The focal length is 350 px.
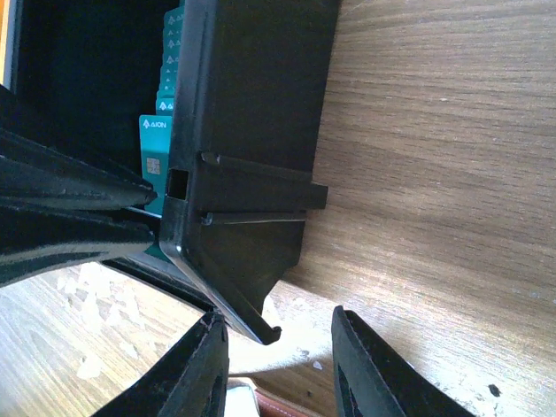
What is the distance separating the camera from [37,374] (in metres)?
0.303

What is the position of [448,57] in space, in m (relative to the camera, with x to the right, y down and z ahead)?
(0.060, -0.053, 0.122)

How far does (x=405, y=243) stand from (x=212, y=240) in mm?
75

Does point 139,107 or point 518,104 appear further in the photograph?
point 139,107

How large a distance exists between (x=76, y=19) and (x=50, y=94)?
37 millimetres

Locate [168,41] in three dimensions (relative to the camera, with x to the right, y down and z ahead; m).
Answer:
(-0.058, -0.089, 0.183)

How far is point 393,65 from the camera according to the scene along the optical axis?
13.2cm

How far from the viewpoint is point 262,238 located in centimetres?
11.8

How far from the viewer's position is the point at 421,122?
12.6cm

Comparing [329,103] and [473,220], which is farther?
[329,103]

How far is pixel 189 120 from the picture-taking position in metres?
0.081

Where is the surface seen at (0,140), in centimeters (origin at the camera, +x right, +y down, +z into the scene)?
(-7.3, -1.8, 9.0)

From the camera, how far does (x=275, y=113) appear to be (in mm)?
111

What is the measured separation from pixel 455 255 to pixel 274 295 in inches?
3.14

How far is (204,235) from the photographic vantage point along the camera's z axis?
0.089 meters

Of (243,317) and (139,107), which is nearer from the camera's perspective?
(243,317)

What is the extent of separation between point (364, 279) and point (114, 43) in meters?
0.164

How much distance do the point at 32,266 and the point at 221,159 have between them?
0.243ft

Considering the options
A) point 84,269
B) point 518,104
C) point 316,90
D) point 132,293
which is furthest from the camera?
point 84,269

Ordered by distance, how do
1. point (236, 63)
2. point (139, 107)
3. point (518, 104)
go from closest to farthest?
point (236, 63)
point (518, 104)
point (139, 107)

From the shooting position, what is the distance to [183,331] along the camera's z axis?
0.196m

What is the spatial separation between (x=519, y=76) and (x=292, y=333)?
5.11 inches

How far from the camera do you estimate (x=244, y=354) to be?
0.171 metres
